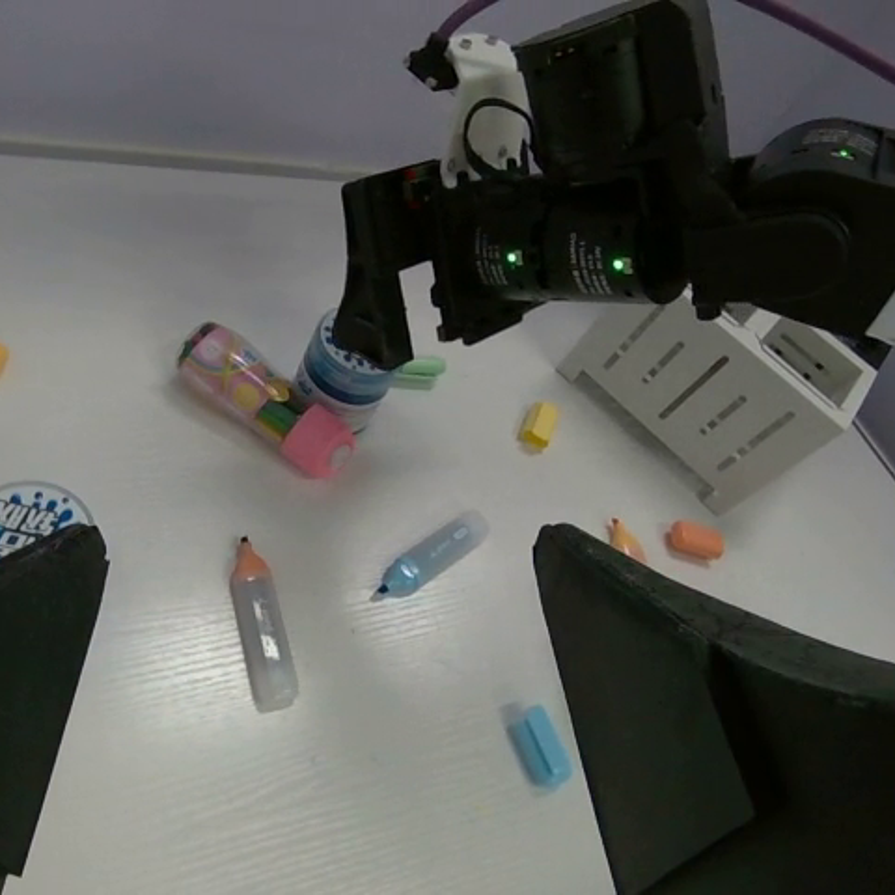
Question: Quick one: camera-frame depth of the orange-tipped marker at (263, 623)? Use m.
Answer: 0.421 m

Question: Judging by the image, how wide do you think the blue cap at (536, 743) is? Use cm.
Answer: 2.7 cm

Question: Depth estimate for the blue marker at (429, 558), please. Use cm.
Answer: 48.3 cm

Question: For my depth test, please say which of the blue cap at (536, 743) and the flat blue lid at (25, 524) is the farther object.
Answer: The blue cap

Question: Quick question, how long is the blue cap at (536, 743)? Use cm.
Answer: 4.4 cm

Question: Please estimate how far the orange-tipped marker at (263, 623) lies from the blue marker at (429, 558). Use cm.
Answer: 12.3 cm

